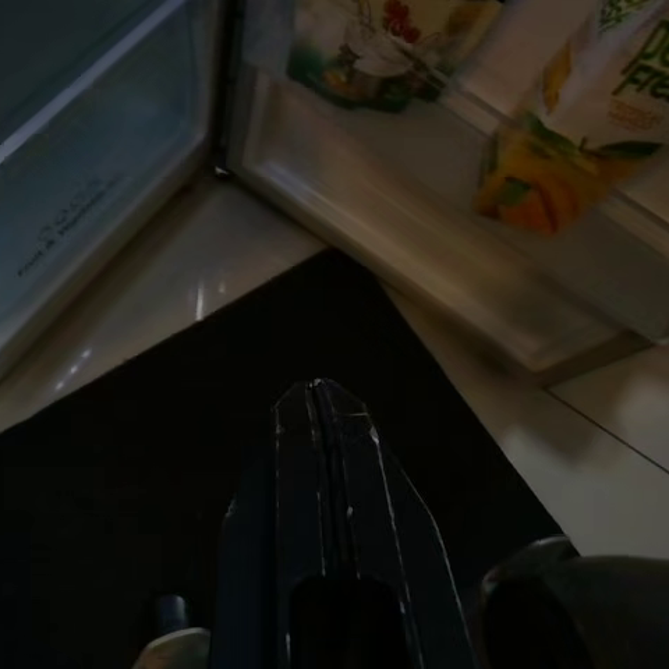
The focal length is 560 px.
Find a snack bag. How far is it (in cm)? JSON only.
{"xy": [629, 82], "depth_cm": 29.7}
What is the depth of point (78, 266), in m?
0.63
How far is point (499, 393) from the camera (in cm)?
75.0
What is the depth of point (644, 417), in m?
0.78
